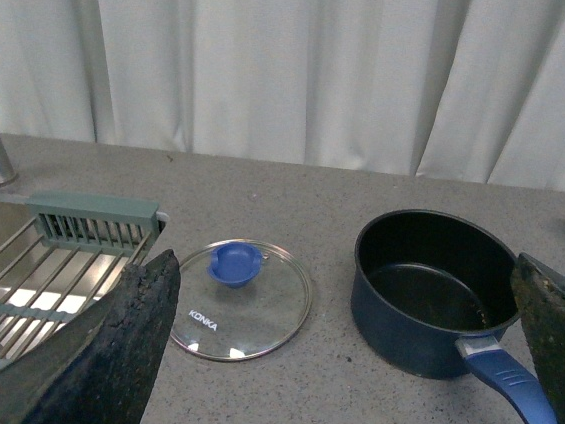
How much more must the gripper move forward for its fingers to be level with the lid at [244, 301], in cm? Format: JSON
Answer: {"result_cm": 25.1}
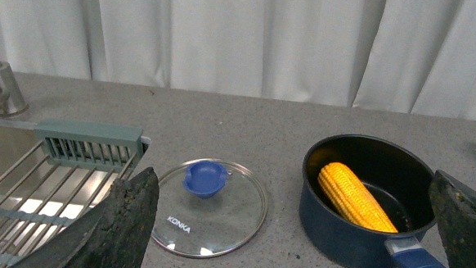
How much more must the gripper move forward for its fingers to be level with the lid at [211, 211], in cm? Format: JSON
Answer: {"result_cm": 24.9}
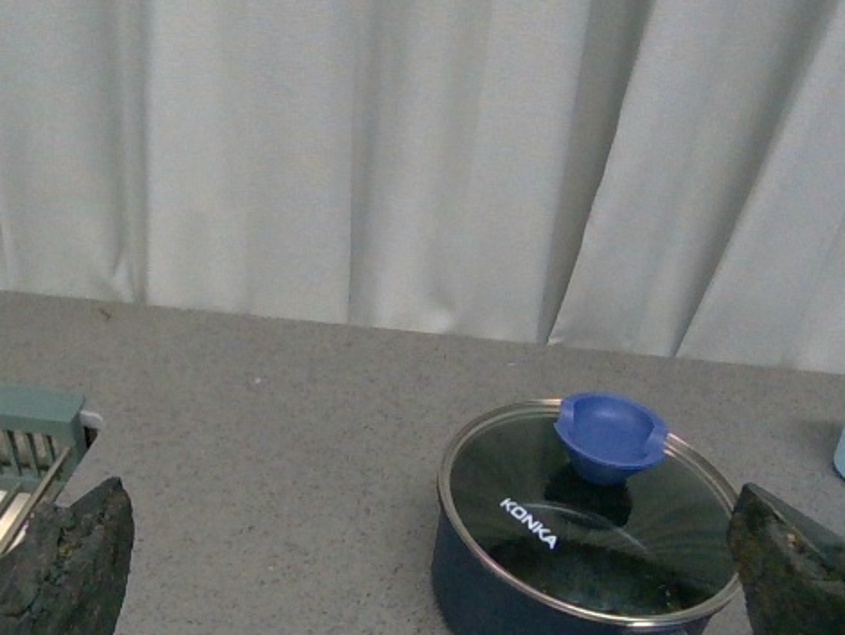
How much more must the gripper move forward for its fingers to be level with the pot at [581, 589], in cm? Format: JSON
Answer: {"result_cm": 16.7}
